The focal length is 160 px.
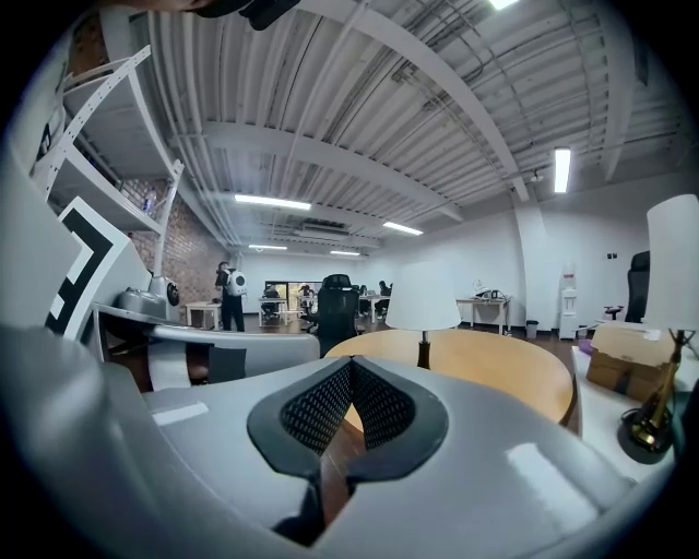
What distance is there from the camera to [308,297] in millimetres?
4949

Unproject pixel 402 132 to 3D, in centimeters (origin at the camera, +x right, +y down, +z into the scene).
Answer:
(66.2, -187.6, 174.7)

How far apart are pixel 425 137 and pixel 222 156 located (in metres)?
3.01

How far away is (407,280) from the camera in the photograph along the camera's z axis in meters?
0.42

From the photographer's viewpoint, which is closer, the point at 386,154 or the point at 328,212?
the point at 386,154

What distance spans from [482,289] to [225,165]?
5.40 meters

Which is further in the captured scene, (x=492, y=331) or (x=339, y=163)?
(x=492, y=331)

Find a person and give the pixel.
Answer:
(227, 297)

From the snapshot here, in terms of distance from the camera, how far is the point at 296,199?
3.45 metres

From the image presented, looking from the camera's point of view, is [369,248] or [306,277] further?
[369,248]

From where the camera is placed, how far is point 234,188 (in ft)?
8.81

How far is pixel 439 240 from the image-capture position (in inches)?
171.54

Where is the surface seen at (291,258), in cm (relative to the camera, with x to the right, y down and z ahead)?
(-200.2, -50.2, 515.9)

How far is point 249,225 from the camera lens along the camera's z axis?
14.396 ft

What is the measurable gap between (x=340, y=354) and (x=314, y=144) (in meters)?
2.45

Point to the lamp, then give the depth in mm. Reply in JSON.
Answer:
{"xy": [425, 304], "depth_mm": 381}

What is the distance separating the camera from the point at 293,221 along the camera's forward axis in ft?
14.69

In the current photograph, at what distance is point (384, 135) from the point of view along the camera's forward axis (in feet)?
6.00

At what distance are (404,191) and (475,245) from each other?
7.765 ft
